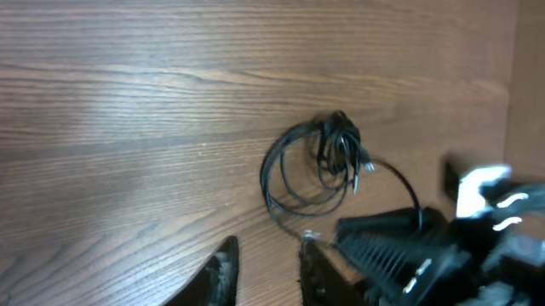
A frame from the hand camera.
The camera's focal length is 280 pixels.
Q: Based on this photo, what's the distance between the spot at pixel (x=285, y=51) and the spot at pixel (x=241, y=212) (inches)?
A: ~8.5 inches
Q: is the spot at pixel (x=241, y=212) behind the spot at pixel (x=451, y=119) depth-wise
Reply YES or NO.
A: NO
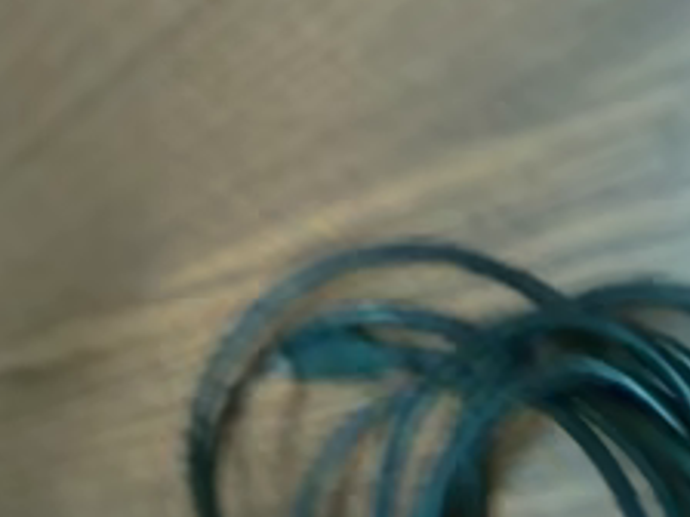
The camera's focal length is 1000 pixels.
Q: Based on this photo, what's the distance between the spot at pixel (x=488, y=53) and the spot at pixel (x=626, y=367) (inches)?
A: ~3.5 inches
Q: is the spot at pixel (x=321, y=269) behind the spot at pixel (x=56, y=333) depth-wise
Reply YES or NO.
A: NO
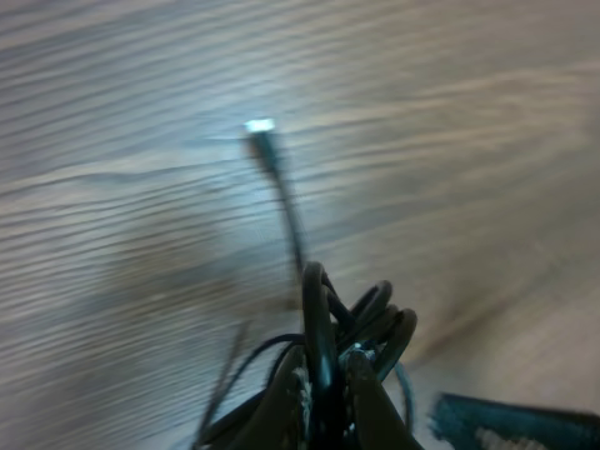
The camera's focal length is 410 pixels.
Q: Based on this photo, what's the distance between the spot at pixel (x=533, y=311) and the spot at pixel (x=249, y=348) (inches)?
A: ~8.9 inches
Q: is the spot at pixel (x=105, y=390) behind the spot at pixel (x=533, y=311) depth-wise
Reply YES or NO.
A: NO
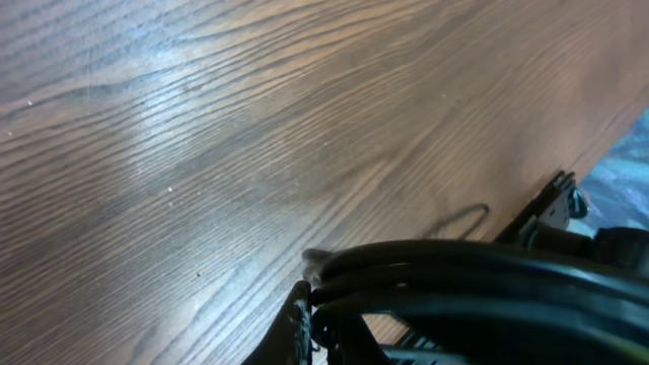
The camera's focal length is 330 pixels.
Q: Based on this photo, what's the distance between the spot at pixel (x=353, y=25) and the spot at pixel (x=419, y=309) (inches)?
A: ~10.4 inches
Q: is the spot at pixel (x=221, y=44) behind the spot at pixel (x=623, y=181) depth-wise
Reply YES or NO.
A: NO
